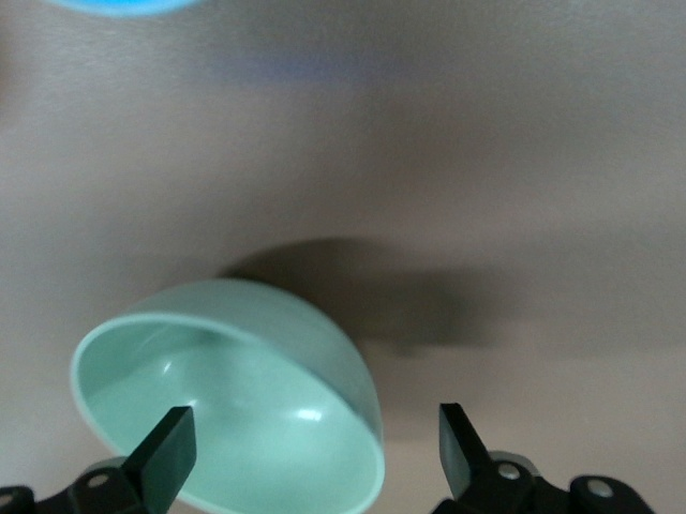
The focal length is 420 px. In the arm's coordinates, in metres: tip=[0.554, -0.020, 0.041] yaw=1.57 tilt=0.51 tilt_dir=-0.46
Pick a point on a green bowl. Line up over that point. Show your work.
Green bowl: at (274, 382)
Spot straight below the gripper: (339, 349)
Error right in the image ≈ -0.032 m
Error up in the image ≈ -0.025 m
Image right, in the arm's axes = (cos(yaw), sin(yaw)) = (cos(1.57), sin(1.57)) = (0.001, 1.000)
Image up, in the arm's axes = (-sin(yaw), cos(yaw)) = (-1.000, 0.001)
Move = error right · image right + error up · image up = -0.032 · (0.001, 1.000) + (-0.025) · (-1.000, 0.001) = (0.025, -0.032) m
Goal = tip + move = (0.554, -0.020) + (0.025, -0.032) = (0.579, -0.052) m
Length of the move = √(0.025² + (-0.032)²) = 0.041 m
Lined up already (within 0.02 m)? 0.041 ≥ 0.02, so no
